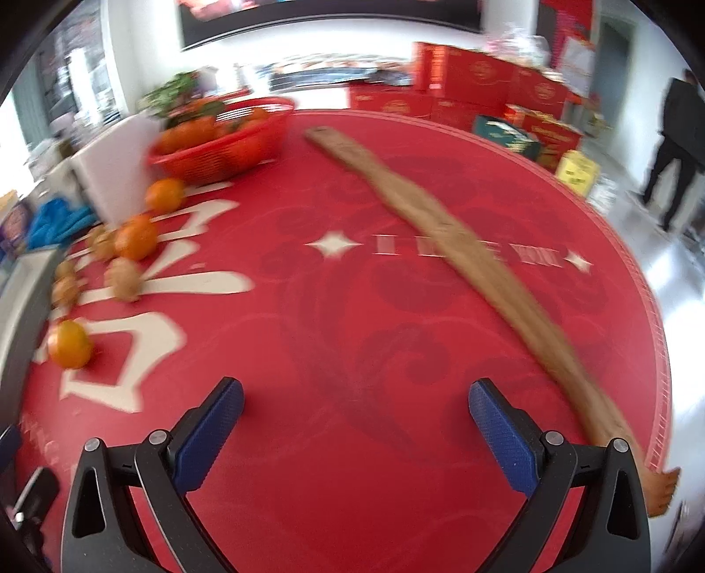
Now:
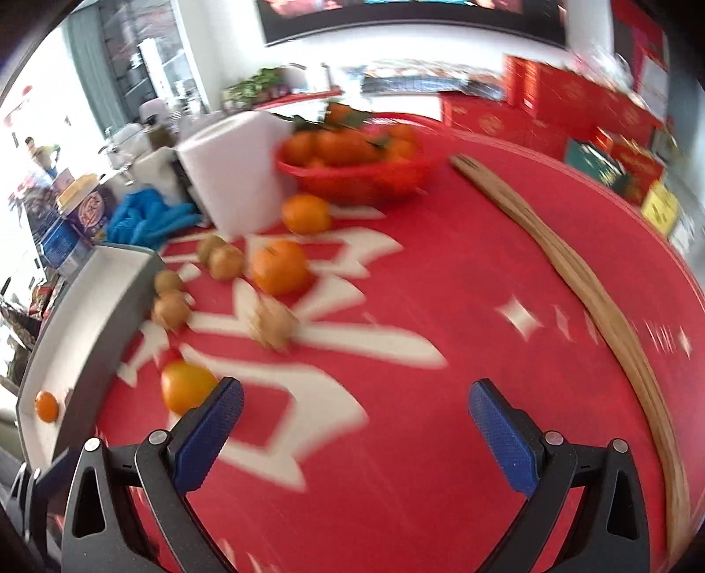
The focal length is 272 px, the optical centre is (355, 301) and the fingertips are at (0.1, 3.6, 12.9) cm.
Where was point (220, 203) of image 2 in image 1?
[104, 198]
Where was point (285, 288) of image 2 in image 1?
[139, 254]
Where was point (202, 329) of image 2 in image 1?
[87, 303]
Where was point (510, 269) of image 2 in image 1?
[334, 210]
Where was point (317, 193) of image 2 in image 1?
[180, 177]
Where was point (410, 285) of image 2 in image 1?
[237, 235]
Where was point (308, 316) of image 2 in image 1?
[156, 274]
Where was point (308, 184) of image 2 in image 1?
[173, 171]
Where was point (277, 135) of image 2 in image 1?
[150, 133]
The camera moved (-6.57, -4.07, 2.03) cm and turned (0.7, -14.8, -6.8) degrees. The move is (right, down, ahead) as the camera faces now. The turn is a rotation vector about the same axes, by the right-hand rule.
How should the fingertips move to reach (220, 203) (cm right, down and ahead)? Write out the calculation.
Match in image 1: (104, 198)
Lens distortion: too large to triangulate
Estimated depth ≈ 20.2 cm
Right of the camera ≈ -11.6 cm
Down from the camera ≈ -8.4 cm
From the fingertips = (right, down, depth) - fingertips = (-11.6, -8.4, 20.2) - (0.1, 3.6, 12.9) = (-11.7, -12.0, 7.3) cm
Between the fingers? no
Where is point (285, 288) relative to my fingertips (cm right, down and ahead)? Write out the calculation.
Match in image 1: (139, 254)
Lens distortion: too large to triangulate
Estimated depth ≈ 17.1 cm
Right of the camera = (x - centre x) × depth / focal length = (285 - 355) × 17.1 / 272 = -4.4 cm
Down from the camera = (y - centre y) × depth / focal length = (288 - 301) × 17.1 / 272 = -0.8 cm
From the fingertips = (right, down, depth) - fingertips = (-4.4, -0.8, 17.1) - (0.1, 3.6, 12.9) = (-4.5, -4.4, 4.2) cm
Between the fingers? no
